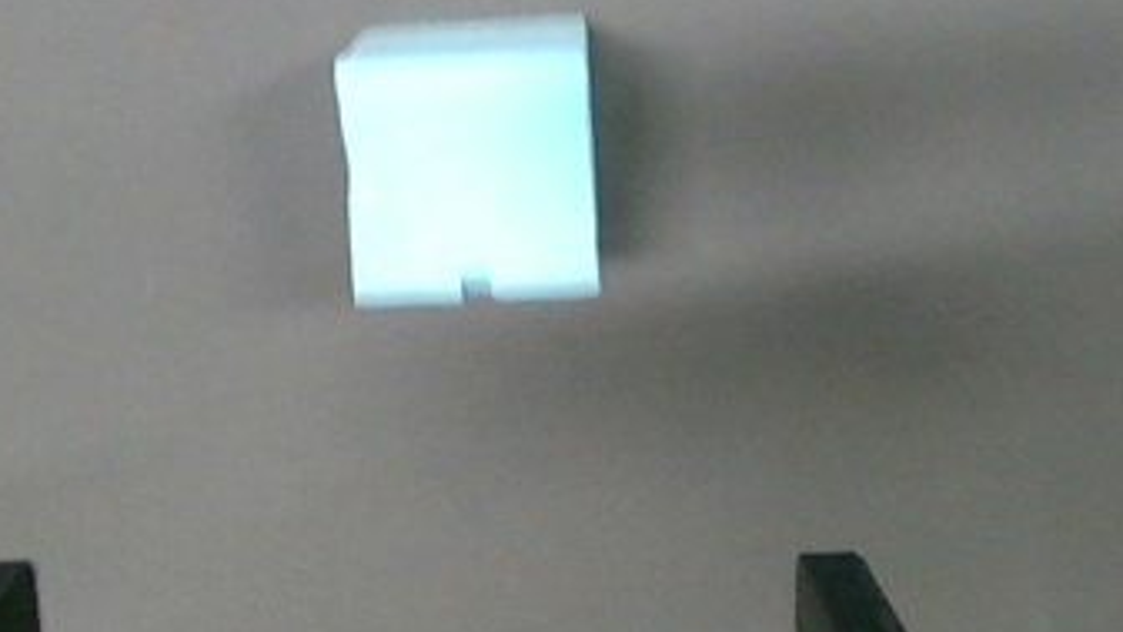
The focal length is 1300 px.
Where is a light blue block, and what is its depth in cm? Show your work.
Pixel: (472, 165)
Edges: (345, 167), (596, 156)
Size in pixels = sqrt((596 - 345)^2 + (167 - 156)^2) = 251 px
Physical size ≈ 6.1 cm
Distance from the camera = focal length * physical size / size in pixels = 1300 * 6.1 / 251 = 31.6 cm
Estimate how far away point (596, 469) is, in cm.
39.0
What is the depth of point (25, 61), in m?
0.37
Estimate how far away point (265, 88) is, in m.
0.37
